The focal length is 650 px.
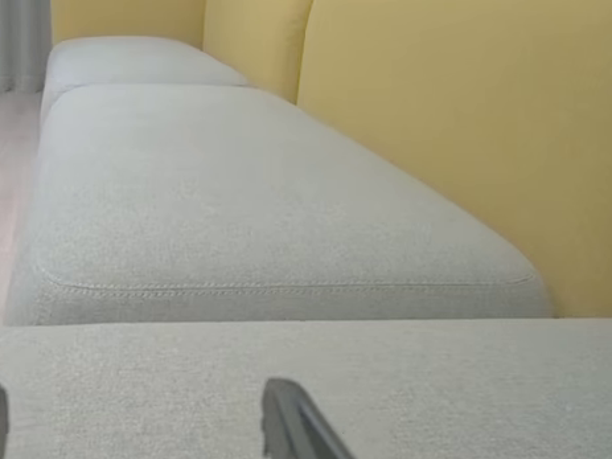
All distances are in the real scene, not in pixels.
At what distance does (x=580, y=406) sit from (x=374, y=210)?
1.328 ft

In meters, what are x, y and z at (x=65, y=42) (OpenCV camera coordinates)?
(-0.934, -0.744, 2.544)

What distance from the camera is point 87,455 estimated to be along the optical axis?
0.956 ft

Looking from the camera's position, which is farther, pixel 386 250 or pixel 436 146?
pixel 436 146

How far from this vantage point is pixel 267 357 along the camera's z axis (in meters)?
0.413

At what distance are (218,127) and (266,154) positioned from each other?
18.4 cm

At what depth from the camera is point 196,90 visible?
1.465 m

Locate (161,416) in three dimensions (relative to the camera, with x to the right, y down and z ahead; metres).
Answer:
(-0.074, 0.098, 0.331)

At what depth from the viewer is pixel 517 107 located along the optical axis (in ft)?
2.920

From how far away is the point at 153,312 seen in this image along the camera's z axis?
58.5cm

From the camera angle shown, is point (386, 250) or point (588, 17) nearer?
point (386, 250)

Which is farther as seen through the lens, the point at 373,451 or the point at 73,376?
the point at 73,376

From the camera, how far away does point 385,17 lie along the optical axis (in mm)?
1249

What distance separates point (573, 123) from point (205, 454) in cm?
63.0

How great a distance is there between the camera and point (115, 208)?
27.82 inches

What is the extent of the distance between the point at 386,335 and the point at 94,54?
192.7 centimetres

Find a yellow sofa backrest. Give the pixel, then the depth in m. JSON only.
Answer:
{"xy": [608, 105], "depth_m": 0.762}

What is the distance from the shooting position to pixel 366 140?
49.89 inches
